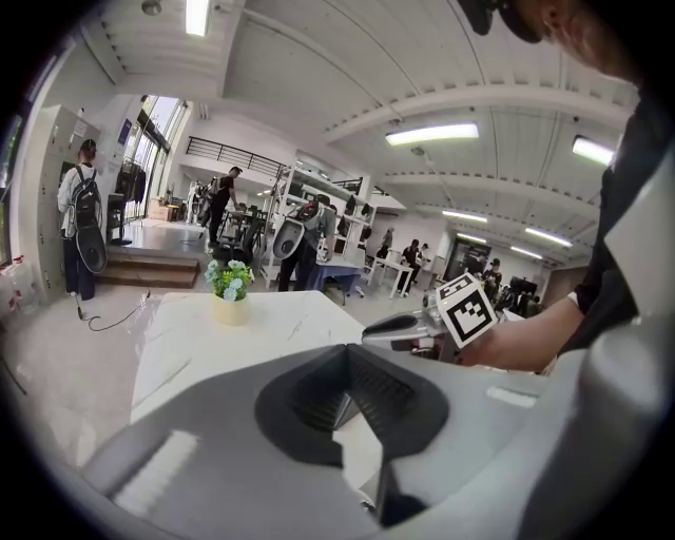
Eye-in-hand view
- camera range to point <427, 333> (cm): 19.0
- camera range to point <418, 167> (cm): 277.9
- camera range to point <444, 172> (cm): 255.5
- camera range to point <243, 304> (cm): 43.4
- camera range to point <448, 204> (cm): 402.5
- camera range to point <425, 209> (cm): 470.7
